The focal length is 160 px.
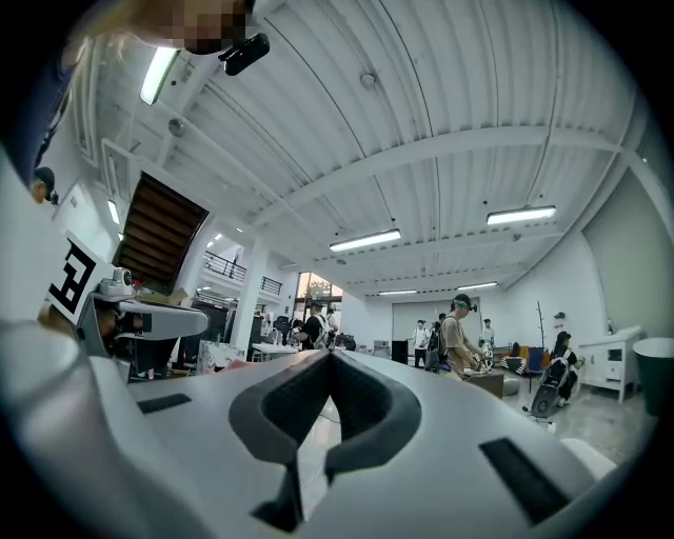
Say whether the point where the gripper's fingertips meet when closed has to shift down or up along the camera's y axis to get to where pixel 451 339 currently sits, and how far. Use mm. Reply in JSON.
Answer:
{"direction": "down", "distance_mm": 580}

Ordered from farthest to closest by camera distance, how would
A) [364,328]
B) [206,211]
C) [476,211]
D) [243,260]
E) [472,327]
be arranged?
[243,260]
[364,328]
[472,327]
[206,211]
[476,211]

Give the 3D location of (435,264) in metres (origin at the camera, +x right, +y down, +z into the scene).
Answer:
(2.520, -0.211, 3.547)

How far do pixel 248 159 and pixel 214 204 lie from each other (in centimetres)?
97.7

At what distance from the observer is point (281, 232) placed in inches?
118.79

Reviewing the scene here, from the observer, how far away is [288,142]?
1.401 m

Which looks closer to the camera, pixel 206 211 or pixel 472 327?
pixel 206 211

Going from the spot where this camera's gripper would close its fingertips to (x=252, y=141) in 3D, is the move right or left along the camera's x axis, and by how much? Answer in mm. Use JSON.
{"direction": "left", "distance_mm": 905}

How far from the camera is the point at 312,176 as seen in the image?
71.47 inches

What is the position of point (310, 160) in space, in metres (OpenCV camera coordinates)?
(-0.272, -1.307, 1.607)

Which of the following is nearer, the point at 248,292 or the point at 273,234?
the point at 248,292

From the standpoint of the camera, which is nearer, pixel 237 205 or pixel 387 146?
pixel 387 146

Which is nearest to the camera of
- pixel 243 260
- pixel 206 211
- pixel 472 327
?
pixel 206 211

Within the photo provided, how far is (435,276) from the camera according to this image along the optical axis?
13.248 ft

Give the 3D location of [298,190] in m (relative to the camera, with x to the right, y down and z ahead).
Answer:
(-0.481, -1.141, 2.005)

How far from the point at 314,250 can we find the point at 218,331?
247.7 cm

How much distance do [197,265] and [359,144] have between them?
8.636ft

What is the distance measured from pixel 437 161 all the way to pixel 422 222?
3.568 ft

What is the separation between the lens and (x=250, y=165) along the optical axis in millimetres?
1666

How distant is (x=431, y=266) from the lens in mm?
3656

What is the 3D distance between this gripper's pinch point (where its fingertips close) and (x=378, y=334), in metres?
5.433

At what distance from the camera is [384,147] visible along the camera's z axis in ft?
4.502

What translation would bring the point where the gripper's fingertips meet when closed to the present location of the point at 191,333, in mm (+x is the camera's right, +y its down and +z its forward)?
(-154, 15, 31)

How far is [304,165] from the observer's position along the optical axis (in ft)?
5.505

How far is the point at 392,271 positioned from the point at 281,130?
3.831 meters

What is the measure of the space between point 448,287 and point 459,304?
357.4 centimetres

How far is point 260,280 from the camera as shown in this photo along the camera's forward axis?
2.610 metres
